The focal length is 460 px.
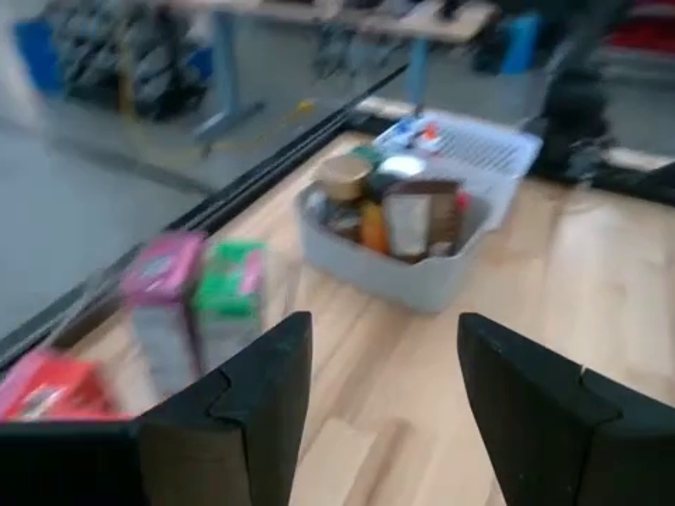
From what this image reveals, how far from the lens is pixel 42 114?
3.02 meters

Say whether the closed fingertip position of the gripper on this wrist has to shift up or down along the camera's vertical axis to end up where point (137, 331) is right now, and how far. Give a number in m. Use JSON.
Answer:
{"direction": "down", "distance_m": 0.037}

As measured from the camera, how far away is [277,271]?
0.53 m

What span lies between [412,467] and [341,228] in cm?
25.3

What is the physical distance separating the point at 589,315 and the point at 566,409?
19.11 inches

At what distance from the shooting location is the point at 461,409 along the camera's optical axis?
0.39 meters

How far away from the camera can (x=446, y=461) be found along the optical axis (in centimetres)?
35.0

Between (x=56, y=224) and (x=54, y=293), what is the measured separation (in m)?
0.49

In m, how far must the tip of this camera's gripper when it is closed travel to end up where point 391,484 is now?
0.28

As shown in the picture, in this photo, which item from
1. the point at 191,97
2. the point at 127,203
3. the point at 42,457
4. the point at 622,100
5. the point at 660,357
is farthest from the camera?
the point at 622,100

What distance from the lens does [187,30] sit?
3.08 meters

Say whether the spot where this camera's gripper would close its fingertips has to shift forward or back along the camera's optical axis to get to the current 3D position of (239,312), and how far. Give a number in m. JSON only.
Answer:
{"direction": "forward", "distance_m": 0.203}

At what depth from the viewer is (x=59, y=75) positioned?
3.19 metres

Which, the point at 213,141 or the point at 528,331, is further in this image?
the point at 213,141

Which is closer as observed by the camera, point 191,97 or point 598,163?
point 598,163

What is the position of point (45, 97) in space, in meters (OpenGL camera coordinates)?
(-2.066, 1.101, -3.247)

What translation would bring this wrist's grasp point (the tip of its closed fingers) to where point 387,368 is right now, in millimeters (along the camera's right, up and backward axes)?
(34, -87, -311)

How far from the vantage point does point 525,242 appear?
58.5 cm

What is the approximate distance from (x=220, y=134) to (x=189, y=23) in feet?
2.86

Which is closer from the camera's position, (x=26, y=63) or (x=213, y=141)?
(x=213, y=141)

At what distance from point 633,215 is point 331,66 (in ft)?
11.35

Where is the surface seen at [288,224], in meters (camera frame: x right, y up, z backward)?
(-0.064, 0.038, -0.605)

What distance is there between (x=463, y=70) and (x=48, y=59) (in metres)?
3.21

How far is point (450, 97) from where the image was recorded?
11.161 ft

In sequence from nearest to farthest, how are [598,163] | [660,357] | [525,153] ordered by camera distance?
1. [660,357]
2. [525,153]
3. [598,163]

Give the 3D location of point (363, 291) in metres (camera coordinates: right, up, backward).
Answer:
(0.029, -0.043, -0.502)

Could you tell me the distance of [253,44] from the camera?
14.188 ft
